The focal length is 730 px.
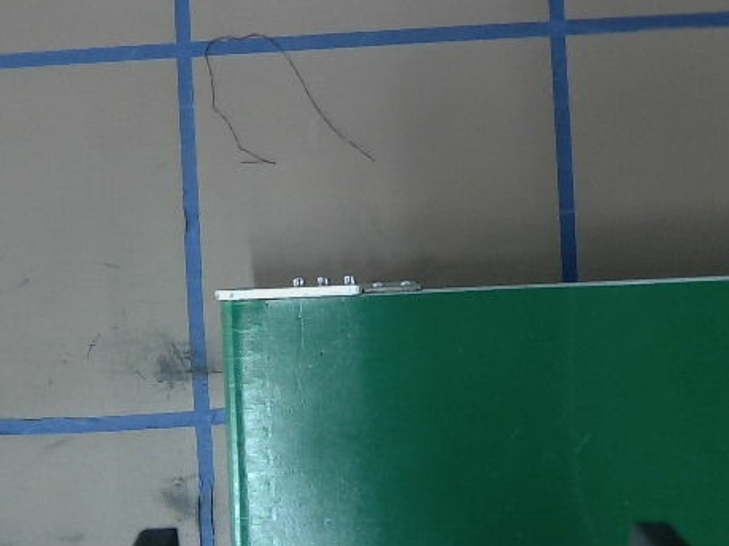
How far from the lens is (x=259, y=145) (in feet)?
1.564

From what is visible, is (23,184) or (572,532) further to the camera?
(23,184)

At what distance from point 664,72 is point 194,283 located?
332 mm

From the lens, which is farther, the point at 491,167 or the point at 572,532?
the point at 491,167

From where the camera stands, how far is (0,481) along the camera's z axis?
479mm

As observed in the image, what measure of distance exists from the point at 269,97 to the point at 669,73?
257 mm

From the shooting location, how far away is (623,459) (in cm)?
41.4

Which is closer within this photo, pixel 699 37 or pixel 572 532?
pixel 572 532

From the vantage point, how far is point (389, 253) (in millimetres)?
477

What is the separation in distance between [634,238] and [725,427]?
0.418 feet

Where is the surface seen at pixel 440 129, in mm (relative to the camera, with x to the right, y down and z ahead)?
(49, -93, 476)

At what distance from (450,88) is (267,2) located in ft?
0.430

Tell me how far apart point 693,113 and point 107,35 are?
0.382 meters

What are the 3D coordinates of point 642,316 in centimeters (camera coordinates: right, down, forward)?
(15.4, 2.4, 41.3)

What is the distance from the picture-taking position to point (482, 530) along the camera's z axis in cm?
41.3

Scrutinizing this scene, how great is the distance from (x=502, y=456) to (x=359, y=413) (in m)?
0.083

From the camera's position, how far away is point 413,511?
41.3 cm

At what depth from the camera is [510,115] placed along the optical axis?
18.73 inches

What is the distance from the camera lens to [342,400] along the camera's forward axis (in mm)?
412

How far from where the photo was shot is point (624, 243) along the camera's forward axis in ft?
1.561

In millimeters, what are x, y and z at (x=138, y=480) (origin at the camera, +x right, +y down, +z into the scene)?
(-148, 136, 478)
